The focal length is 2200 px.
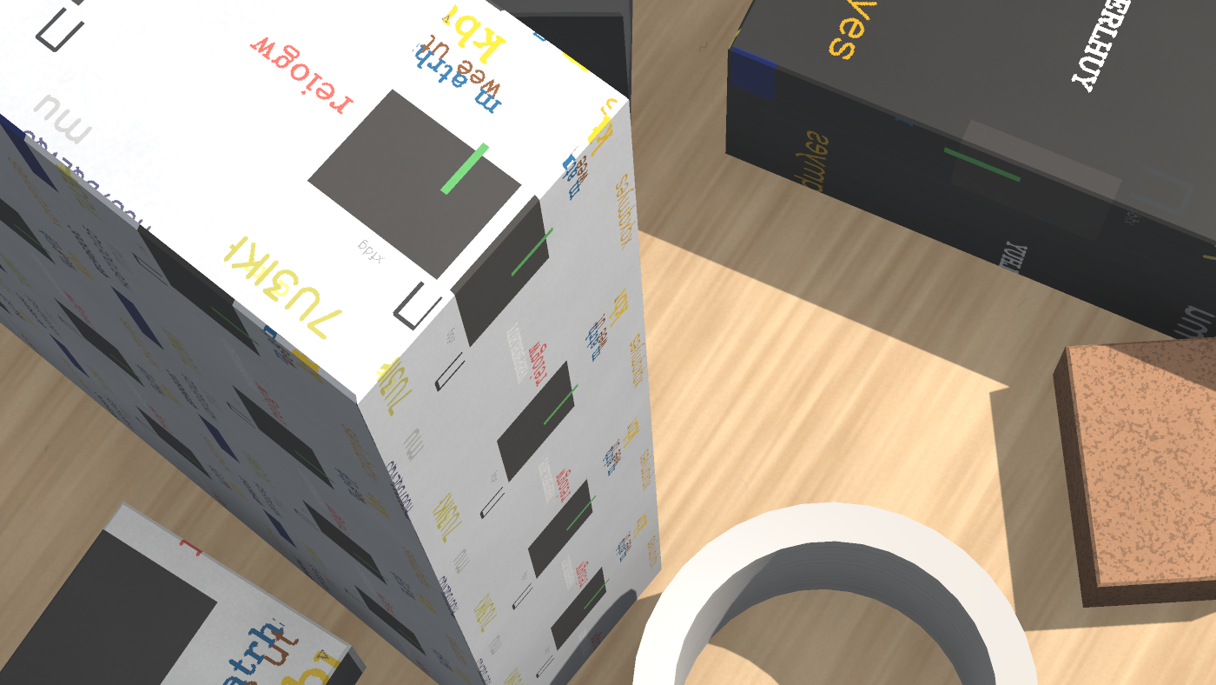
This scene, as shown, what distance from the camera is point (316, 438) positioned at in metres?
0.360

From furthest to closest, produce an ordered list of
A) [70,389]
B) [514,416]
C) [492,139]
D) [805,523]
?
[70,389]
[805,523]
[514,416]
[492,139]

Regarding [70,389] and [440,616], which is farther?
[70,389]

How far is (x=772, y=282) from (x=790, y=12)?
0.080 m

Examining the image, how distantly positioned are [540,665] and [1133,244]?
18.3 centimetres

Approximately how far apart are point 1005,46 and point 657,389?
0.425 ft

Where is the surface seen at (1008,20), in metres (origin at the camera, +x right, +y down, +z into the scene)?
(0.102, -0.082, 0.558)

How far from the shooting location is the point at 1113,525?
1.811ft

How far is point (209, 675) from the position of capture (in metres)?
0.544

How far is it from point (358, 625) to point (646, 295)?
119 millimetres

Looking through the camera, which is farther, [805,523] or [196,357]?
[805,523]

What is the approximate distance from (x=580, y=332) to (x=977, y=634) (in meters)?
0.188

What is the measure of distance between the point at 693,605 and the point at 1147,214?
14.7cm

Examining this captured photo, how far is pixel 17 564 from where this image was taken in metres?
0.585

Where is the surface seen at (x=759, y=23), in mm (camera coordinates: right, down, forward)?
(39, -81, 560)

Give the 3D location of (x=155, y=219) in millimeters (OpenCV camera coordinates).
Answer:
(-65, -18, 315)

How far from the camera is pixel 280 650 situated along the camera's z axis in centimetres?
54.6

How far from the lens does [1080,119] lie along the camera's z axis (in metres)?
0.547

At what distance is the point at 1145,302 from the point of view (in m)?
0.582

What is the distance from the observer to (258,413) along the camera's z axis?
1.263 ft

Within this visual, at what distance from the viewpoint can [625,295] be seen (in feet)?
1.258

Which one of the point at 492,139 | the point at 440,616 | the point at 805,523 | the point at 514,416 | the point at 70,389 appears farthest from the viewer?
the point at 70,389

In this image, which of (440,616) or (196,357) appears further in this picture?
(440,616)
